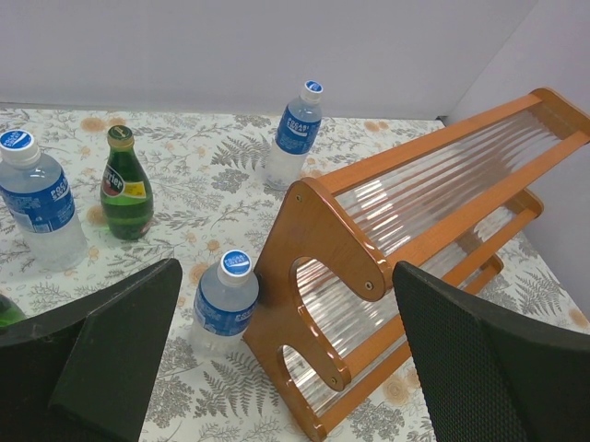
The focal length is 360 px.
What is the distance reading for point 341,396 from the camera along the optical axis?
0.47 metres

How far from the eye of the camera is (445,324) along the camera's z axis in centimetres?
9.9

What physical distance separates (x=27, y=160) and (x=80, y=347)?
1.145 ft

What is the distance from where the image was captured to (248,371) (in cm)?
47.7

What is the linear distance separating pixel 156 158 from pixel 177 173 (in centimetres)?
4.9

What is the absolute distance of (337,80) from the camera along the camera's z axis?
2.691 feet

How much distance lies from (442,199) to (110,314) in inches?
12.52

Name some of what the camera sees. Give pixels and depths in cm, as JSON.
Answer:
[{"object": "shelf", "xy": [323, 241], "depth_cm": 28.1}]

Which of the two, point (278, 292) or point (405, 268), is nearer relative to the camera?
point (405, 268)

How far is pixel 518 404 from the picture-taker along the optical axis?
0.07 m

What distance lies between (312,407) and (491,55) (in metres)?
0.92

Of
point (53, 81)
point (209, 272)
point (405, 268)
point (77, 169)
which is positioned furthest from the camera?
point (53, 81)

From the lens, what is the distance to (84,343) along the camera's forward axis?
3.23 inches

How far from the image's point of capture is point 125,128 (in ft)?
1.35

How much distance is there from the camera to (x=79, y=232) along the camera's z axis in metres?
0.46

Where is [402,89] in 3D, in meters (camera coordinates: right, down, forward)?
(0.287, -0.337, 0.900)

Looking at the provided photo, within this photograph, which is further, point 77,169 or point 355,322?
point 77,169

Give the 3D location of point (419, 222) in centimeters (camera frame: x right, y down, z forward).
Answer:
(11.4, -0.2, 31.1)
